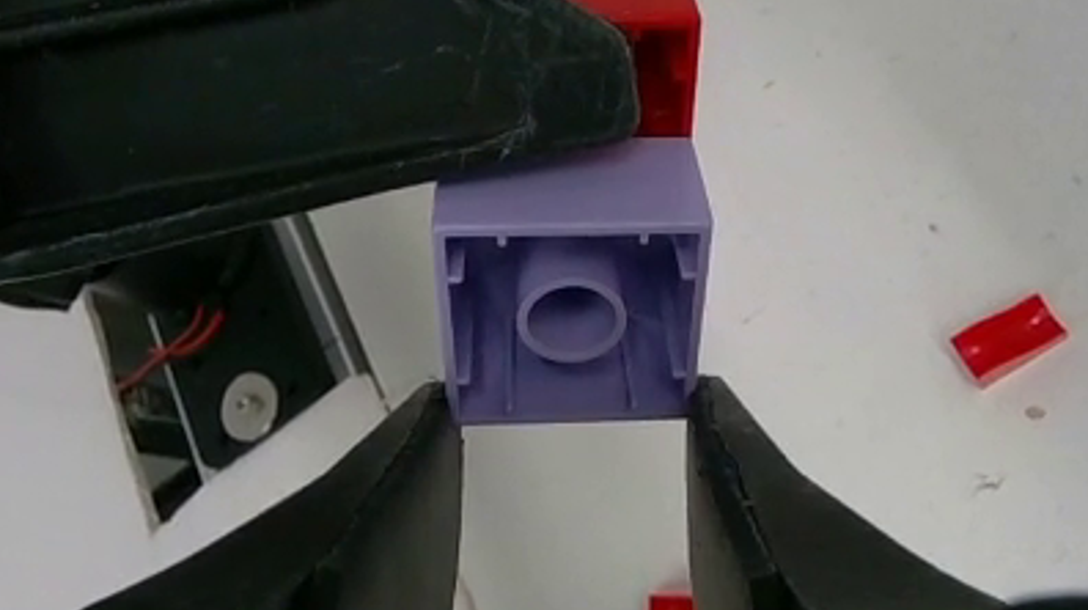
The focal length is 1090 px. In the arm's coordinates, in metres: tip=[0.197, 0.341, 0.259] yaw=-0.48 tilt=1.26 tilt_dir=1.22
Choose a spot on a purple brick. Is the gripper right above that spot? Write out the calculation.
Purple brick: pixel (575, 256)
Going straight down, the gripper lands at: (577, 403)
Error right in the picture ≈ 0.011 m
Error up in the picture ≈ 0.012 m
Picture right, in the arm's axes = (cos(yaw), sin(yaw)) = (cos(-0.48), sin(-0.48)) = (0.887, -0.462)
Picture up, in the arm's axes = (-sin(yaw), cos(yaw)) = (0.462, 0.887)
Move = error right * picture right + error up * picture up = 0.011 * (0.887, -0.462) + 0.012 * (0.462, 0.887) = (0.015, 0.006) m
Goal = tip + move = (0.197, 0.341) + (0.015, 0.006) = (0.212, 0.347) m
Length of the move = sqrt(0.015^2 + 0.006^2) = 0.016 m
Lined up (within 0.02 m)? 0.016 < 0.02, so yes
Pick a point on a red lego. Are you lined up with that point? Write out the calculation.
Red lego: pixel (998, 344)
Going straight down, the gripper lands at: (577, 403)
Error right in the picture ≈ 0.046 m
Error up in the picture ≈ 0.062 m
Picture right, in the arm's axes = (cos(yaw), sin(yaw)) = (cos(-0.48), sin(-0.48)) = (0.887, -0.462)
Picture up, in the arm's axes = (-sin(yaw), cos(yaw)) = (0.462, 0.887)
Move = error right * picture right + error up * picture up = 0.046 * (0.887, -0.462) + 0.062 * (0.462, 0.887) = (0.069, 0.034) m
Goal = tip + move = (0.197, 0.341) + (0.069, 0.034) = (0.266, 0.375) m
Length of the move = sqrt(0.069^2 + 0.034^2) = 0.077 m
Lined up (within 0.02 m)? 0.077 >= 0.02, so no
